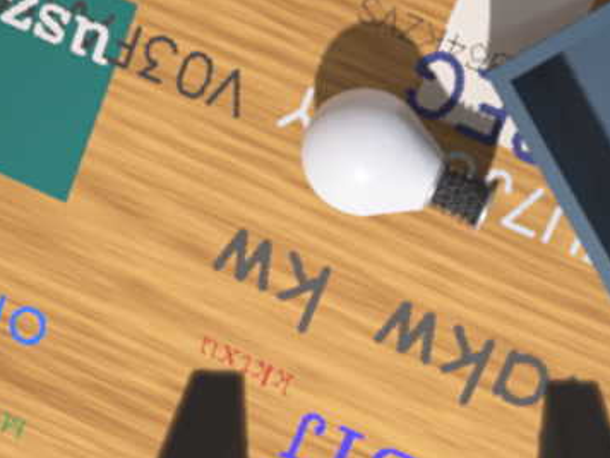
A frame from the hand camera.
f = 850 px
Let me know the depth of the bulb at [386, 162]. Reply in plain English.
It's about 183 mm away.

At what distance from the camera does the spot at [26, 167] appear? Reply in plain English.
Depth: 232 mm.

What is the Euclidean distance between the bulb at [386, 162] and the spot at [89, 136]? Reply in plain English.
It's about 85 mm.

